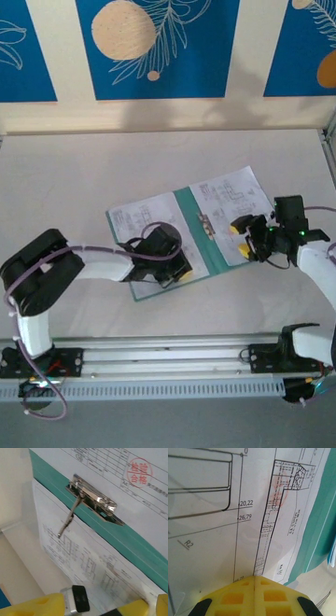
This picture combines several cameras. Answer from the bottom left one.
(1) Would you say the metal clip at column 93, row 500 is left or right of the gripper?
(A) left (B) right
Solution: (A) left
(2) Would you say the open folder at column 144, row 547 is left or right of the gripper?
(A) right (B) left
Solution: (A) right
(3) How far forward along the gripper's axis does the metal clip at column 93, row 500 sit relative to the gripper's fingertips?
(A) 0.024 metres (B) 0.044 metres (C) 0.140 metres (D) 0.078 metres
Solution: (C) 0.140 metres
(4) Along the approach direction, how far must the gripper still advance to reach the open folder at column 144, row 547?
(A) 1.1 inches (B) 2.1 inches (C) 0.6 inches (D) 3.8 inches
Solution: (D) 3.8 inches
